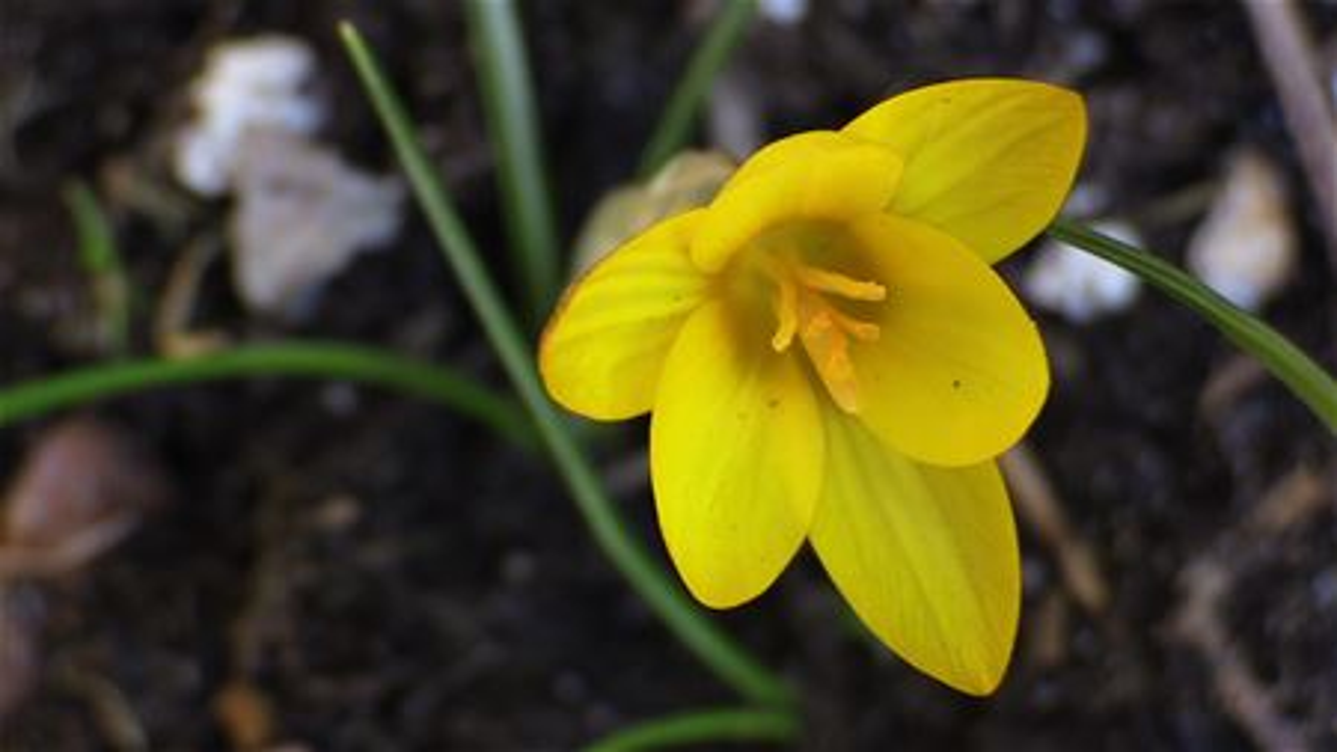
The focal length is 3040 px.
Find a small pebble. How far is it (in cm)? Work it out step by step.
Pixel: (301, 221)
Endpoints: (248, 307), (340, 159)
Size in the image = √((340 − 248)² + (307 − 159)²) = 174 px
True size ≈ 1.7 cm
Depth = focal length × true size / size in the image = 3040 × 1.7 / 174 = 29.7 cm
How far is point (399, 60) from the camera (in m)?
0.303
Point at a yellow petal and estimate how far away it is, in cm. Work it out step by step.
Pixel: (732, 459)
Endpoints: (720, 304), (735, 604)
Size in the image = √((735 − 720)² + (604 − 304)²) = 300 px
True size ≈ 2.2 cm
Depth = focal length × true size / size in the image = 3040 × 2.2 / 300 = 22.3 cm
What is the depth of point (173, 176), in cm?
30.1
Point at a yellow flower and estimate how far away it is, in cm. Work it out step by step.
Pixel: (845, 361)
Endpoints: (750, 598), (910, 93)
Size in the image = √((910 − 750)² + (598 − 93)²) = 530 px
True size ≈ 3.8 cm
Depth = focal length × true size / size in the image = 3040 × 3.8 / 530 = 21.8 cm
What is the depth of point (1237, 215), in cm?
28.3
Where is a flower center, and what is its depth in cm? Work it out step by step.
Pixel: (821, 322)
Endpoints: (794, 260), (857, 411)
Size in the image = √((857 − 794)² + (411 − 260)²) = 164 px
True size ≈ 1.2 cm
Depth = focal length × true size / size in the image = 3040 × 1.2 / 164 = 22.2 cm
